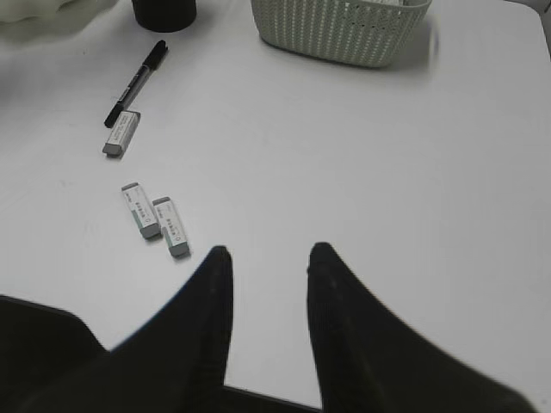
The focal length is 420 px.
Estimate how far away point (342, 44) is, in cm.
47.7
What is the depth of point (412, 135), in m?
0.449
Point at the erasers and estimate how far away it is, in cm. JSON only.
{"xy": [152, 219], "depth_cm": 36.3}
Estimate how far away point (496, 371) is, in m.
0.321
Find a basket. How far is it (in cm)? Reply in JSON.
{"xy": [340, 26], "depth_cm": 45.8}
